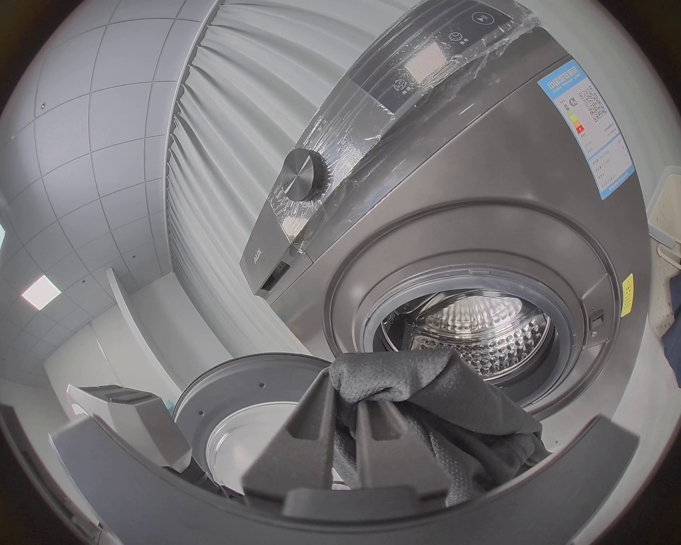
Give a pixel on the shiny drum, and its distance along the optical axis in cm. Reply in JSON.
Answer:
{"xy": [489, 327], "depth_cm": 42.3}

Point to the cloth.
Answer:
(440, 405)

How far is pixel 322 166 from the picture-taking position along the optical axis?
0.580 feet

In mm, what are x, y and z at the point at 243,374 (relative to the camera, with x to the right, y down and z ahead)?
(-164, 171, 263)

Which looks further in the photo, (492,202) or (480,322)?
(480,322)

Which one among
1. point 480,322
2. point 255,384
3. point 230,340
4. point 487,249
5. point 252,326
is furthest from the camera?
point 230,340

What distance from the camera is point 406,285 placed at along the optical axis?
0.677 feet

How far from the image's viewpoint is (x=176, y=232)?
6.863 feet

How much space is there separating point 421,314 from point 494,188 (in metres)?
0.51

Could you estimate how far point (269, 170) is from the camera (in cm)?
83.8

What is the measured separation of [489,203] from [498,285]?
0.269 ft

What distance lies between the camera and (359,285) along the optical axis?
0.25m

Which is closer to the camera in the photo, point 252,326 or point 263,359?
point 263,359

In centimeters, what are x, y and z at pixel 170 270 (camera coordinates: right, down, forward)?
(-376.2, -3.4, 316.6)

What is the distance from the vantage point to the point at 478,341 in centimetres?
41.1

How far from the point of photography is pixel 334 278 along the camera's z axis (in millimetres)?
256

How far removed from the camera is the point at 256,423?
0.25 meters

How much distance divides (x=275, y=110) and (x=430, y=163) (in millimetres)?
951

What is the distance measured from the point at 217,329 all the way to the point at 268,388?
135.99 inches
